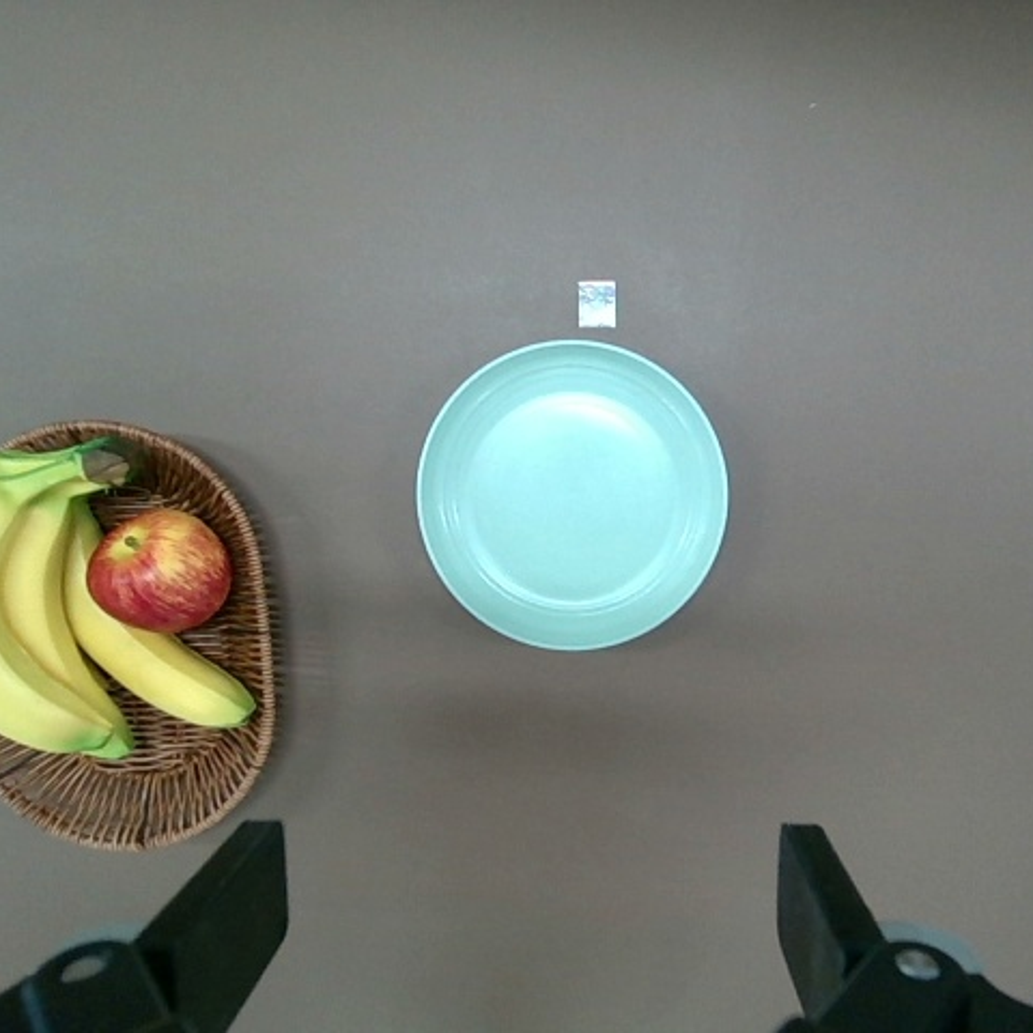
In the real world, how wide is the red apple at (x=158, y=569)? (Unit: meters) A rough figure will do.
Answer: 0.08
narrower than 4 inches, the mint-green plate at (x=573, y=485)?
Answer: nope
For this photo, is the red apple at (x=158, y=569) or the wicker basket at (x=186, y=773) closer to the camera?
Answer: red apple
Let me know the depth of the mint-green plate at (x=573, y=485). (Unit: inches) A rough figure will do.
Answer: 22
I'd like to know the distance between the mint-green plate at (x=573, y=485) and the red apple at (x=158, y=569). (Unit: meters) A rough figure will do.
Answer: 0.25
